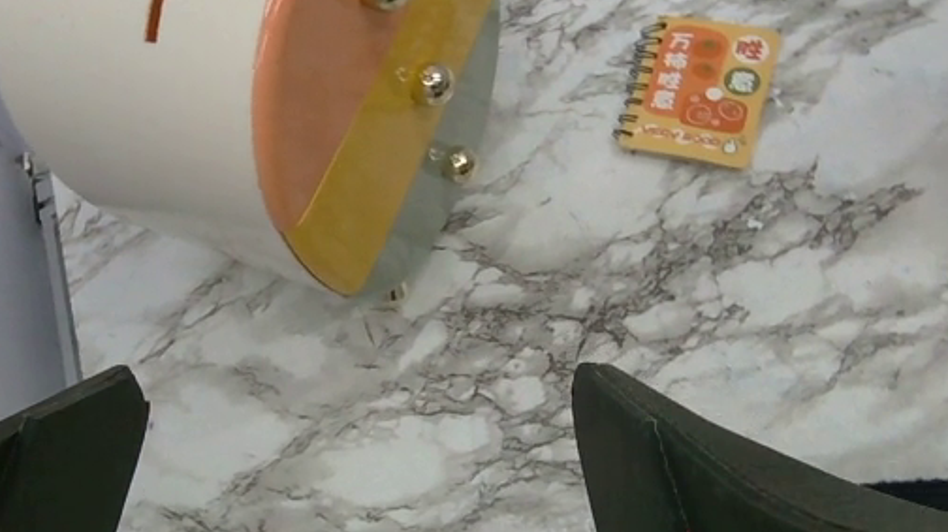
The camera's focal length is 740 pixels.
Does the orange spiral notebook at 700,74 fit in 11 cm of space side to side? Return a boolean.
True
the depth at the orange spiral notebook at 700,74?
Around 477 mm
